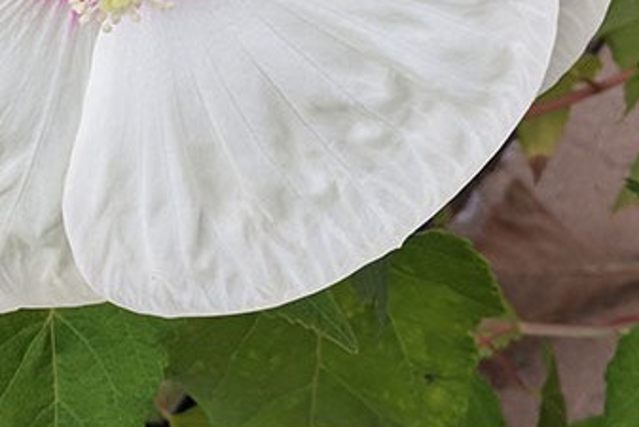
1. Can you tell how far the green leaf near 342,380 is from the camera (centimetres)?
72.9cm
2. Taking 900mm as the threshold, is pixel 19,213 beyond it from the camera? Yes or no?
No
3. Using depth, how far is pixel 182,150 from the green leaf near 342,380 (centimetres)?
19.3cm
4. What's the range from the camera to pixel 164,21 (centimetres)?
56.8cm
